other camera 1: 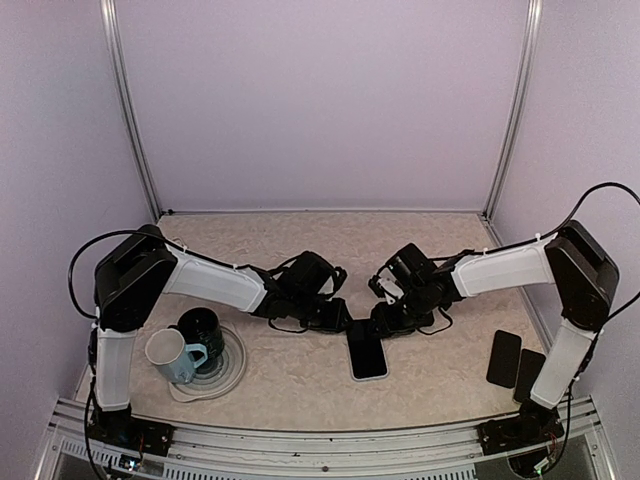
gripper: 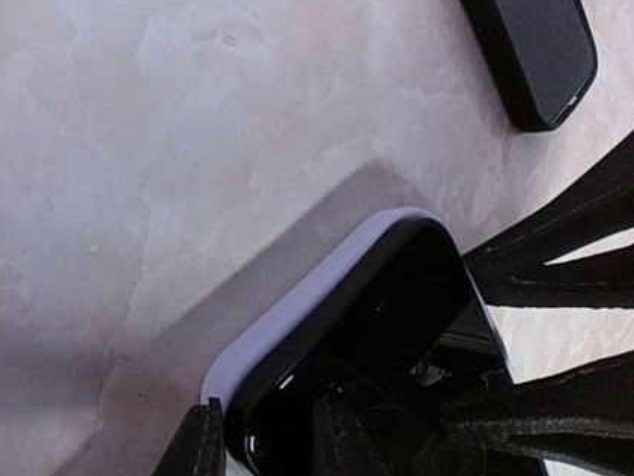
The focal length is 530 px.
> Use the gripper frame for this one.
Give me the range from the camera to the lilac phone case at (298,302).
~11.2 cm
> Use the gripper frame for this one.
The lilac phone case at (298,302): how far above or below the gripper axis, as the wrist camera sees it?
1.0 cm up
